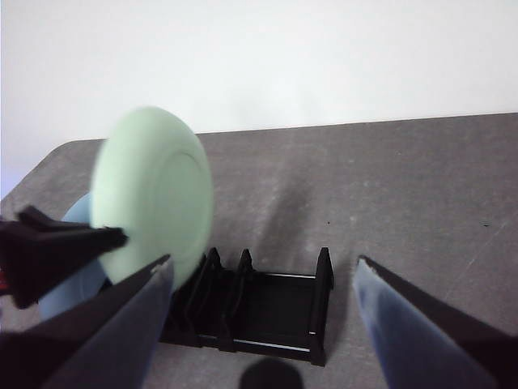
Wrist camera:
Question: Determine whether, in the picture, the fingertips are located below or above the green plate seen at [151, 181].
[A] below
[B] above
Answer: [A] below

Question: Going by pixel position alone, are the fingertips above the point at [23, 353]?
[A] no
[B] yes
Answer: [B] yes

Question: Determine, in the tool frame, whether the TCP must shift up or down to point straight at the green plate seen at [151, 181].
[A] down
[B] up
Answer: [A] down

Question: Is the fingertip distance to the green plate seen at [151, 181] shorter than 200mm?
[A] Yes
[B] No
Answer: [B] No

